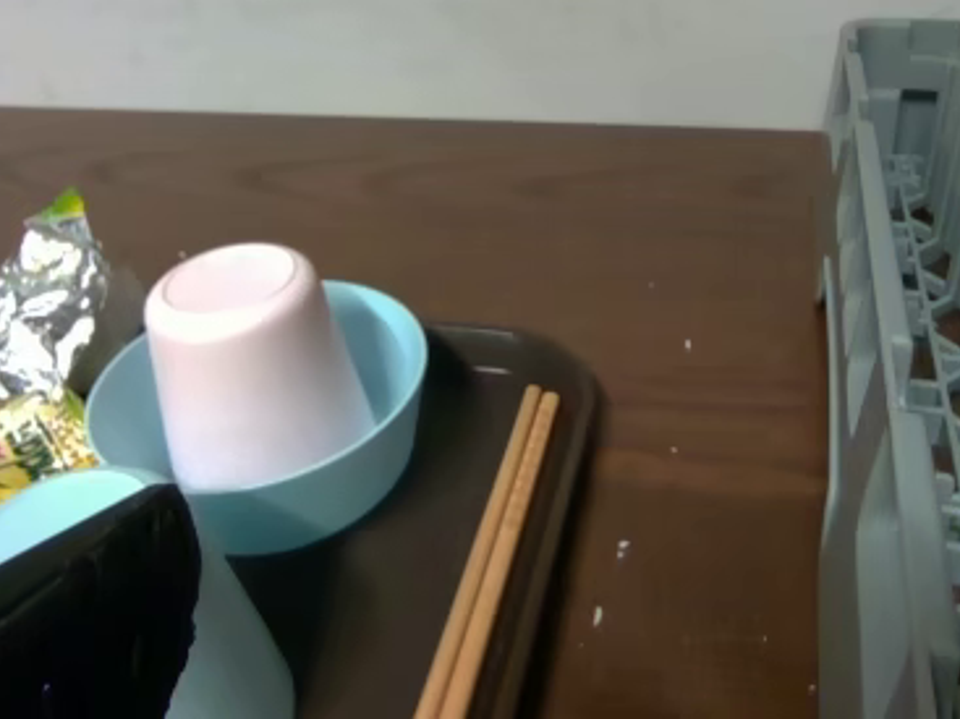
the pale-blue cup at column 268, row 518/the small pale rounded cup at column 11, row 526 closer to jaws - the small pale rounded cup
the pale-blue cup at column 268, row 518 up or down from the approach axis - down
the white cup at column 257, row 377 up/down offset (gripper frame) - down by 3.2 inches
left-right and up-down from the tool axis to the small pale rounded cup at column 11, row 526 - left by 5.5 inches / down by 3.0 inches
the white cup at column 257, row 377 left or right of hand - left
